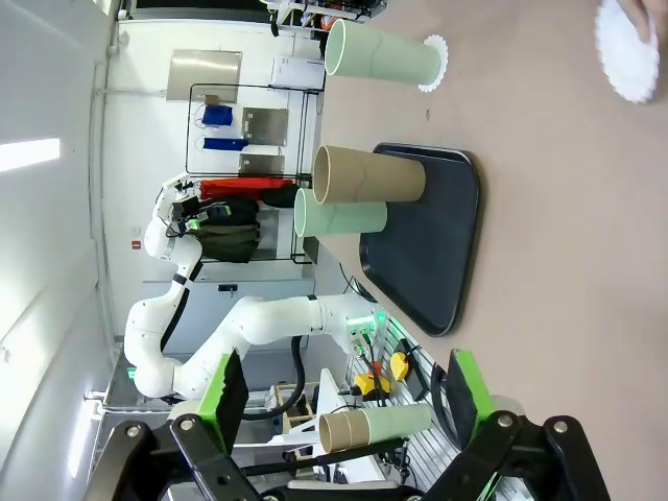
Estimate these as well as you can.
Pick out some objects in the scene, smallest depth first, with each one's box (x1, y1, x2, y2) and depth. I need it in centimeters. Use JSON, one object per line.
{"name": "light green cup", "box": [325, 19, 440, 85], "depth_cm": 44.6}
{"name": "white paper doily", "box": [419, 34, 449, 92], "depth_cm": 49.7}
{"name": "brown paper cup", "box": [313, 146, 426, 204], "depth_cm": 50.2}
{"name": "black tray", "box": [360, 143, 480, 337], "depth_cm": 57.8}
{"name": "light green cup", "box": [294, 189, 387, 237], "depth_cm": 62.7}
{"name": "brown paper cup", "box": [318, 410, 371, 453], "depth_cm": 72.0}
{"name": "light green cup", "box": [361, 403, 431, 444], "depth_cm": 77.0}
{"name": "blue cloth", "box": [201, 105, 233, 126], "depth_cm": 368.5}
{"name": "blue cloth", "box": [204, 138, 249, 151], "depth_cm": 381.1}
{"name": "red jacket", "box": [200, 177, 292, 200], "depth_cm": 394.7}

